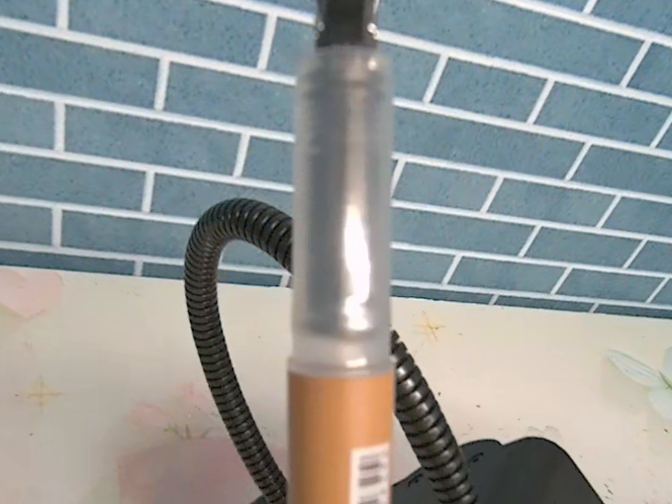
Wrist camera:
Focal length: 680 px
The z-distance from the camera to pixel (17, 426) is 42 cm.
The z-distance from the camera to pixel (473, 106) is 53 cm.
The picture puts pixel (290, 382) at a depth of 7 cm.
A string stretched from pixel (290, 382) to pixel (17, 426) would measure 41 cm.
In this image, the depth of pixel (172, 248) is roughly 55 cm.
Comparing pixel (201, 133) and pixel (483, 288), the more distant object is pixel (483, 288).
